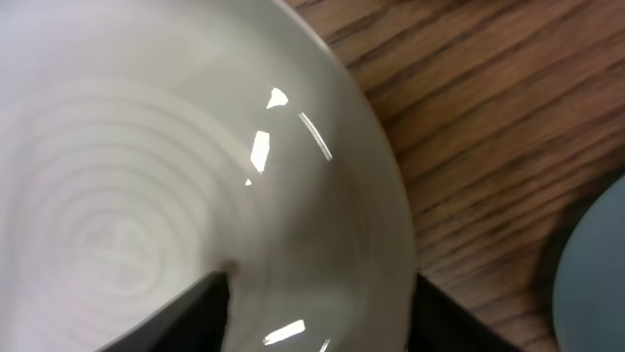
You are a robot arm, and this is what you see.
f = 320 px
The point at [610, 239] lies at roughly 10cm from the camera.
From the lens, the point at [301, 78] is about 10cm away.
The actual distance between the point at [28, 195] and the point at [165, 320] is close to 8cm.
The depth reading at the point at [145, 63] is 10cm.
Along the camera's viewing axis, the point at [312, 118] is 10cm out.
